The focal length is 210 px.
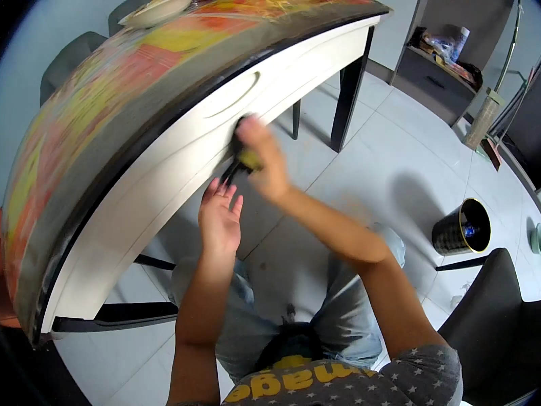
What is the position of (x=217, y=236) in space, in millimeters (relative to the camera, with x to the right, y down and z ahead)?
(-80, 51, 301)

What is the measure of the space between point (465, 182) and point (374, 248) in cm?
124.1

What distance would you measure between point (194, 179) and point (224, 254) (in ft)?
0.410

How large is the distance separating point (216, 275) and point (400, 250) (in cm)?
37.1

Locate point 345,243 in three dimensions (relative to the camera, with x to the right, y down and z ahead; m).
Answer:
(0.121, 0.066, 0.317)

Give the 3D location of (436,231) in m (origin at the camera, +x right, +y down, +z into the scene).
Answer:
(0.810, 0.153, 0.774)

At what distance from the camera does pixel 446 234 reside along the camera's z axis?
0.701 m

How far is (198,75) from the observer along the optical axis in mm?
166

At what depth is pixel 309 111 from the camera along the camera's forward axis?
119.8 centimetres

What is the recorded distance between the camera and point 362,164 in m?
0.975

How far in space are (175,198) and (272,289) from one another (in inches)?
25.67

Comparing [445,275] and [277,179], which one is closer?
[277,179]

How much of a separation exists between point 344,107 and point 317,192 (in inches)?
16.48

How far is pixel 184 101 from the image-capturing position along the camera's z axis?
16.6 cm

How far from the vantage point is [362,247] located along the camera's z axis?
30.7 cm

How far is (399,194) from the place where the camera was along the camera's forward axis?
905 mm

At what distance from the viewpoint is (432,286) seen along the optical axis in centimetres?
71.4

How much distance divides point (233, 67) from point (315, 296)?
85.0 cm

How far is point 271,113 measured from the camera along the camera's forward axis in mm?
343
